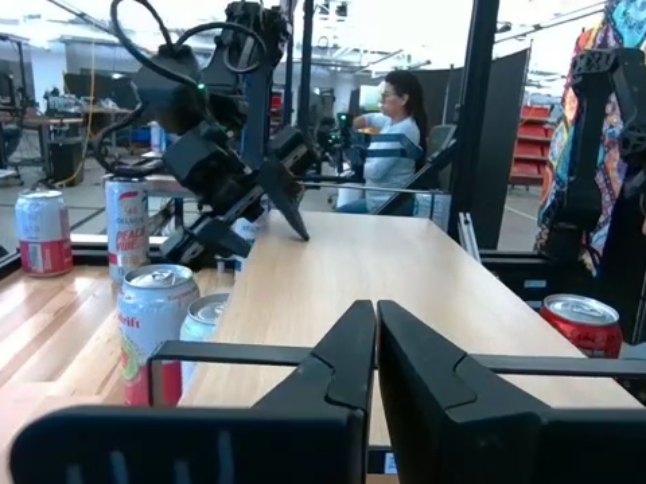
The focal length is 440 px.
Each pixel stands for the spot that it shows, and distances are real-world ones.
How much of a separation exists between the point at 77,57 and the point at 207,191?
5.224m

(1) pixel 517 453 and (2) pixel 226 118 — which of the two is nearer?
(1) pixel 517 453

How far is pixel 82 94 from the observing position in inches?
187.01

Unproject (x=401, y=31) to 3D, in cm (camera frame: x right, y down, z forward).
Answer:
(70.1, -187.0, 384.9)

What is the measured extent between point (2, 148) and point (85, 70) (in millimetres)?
1308

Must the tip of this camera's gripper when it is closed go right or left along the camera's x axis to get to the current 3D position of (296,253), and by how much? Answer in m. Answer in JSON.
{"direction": "left", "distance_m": 0.037}

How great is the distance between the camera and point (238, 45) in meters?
0.560

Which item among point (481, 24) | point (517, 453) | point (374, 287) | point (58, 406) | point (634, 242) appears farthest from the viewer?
point (634, 242)

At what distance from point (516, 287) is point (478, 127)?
1.050 feet

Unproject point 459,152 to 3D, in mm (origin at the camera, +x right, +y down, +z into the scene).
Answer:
(237, -155, 749)

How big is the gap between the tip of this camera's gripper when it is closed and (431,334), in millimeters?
27

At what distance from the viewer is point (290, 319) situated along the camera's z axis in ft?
0.851

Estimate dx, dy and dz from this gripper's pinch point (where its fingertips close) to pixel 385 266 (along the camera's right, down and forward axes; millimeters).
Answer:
(38, 1, 254)

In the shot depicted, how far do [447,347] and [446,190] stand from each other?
71.7 cm

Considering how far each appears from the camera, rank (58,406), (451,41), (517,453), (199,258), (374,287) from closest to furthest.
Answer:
1. (517,453)
2. (374,287)
3. (58,406)
4. (199,258)
5. (451,41)

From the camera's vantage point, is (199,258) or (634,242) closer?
(199,258)

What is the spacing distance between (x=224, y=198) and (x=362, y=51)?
3882mm

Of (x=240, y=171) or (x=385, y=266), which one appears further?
(x=240, y=171)

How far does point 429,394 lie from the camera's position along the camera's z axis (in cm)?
6.3

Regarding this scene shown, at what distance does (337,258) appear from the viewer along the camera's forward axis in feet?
1.244

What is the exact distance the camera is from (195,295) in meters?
0.372

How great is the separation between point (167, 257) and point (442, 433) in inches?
16.18

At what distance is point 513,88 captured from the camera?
3.336 m

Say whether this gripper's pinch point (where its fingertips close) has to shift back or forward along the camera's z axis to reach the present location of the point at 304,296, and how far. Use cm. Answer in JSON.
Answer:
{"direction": "forward", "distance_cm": 18.6}

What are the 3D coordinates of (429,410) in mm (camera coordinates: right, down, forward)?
(16, 25, 64)

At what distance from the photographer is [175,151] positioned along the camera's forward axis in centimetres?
40.4

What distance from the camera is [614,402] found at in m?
0.181
